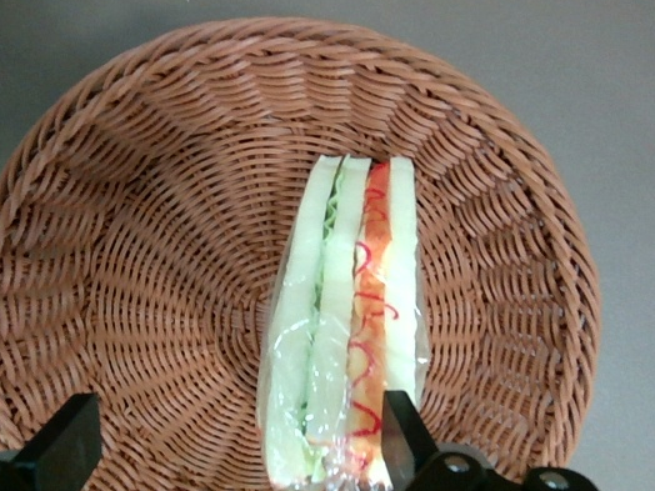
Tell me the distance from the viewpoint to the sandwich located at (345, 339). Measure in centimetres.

17.0 cm

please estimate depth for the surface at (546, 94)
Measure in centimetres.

26.1 cm

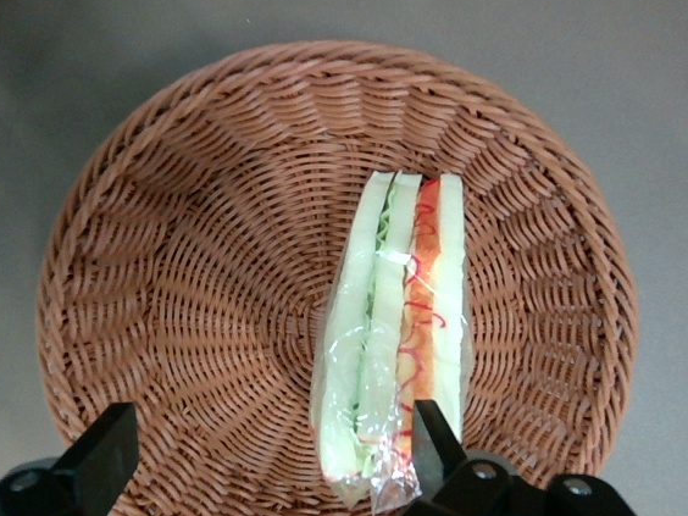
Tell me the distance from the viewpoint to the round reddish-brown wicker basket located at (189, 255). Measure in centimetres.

26.6 cm

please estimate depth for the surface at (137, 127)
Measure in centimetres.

21.3 cm

